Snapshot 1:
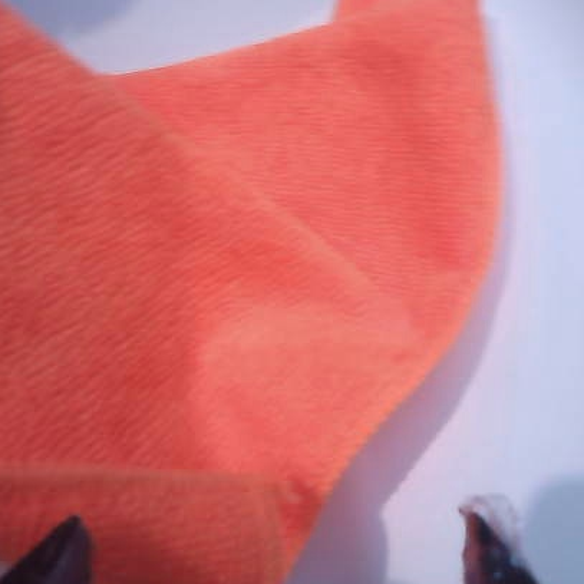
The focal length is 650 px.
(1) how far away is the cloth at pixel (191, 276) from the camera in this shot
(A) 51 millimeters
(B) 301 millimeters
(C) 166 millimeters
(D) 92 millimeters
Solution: C
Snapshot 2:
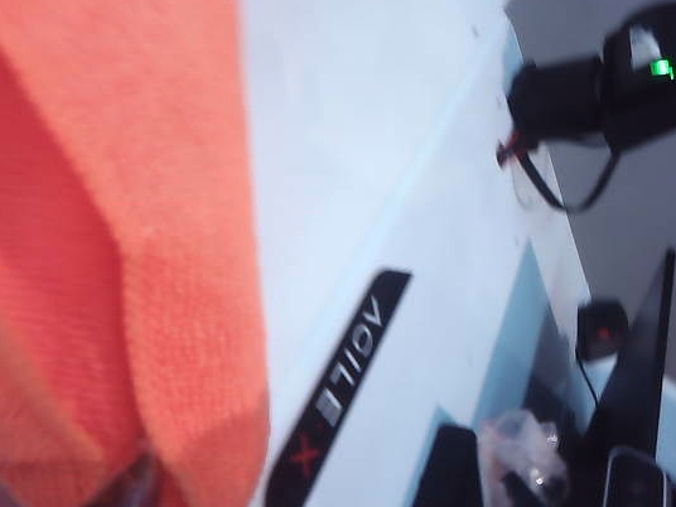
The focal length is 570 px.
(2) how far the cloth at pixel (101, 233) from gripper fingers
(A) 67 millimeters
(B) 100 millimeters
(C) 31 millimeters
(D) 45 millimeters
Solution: A
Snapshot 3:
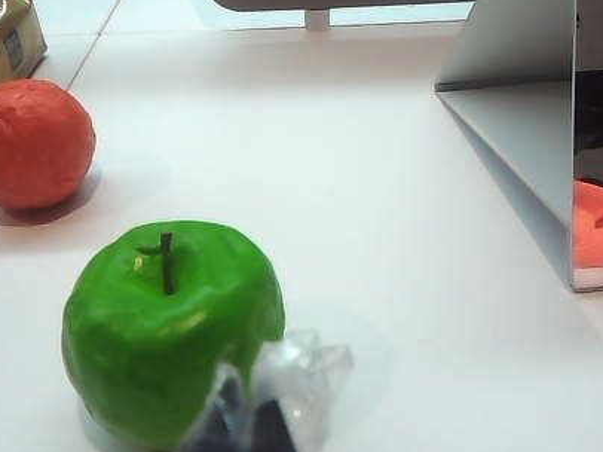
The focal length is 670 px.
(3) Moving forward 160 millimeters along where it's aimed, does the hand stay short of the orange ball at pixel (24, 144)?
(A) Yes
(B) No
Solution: A
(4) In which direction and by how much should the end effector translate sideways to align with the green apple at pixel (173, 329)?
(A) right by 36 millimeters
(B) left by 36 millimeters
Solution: B
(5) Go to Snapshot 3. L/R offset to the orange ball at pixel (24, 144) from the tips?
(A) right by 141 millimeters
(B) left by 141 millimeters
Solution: B
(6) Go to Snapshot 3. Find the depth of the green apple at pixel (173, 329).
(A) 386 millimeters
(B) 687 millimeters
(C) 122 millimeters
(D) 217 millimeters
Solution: D
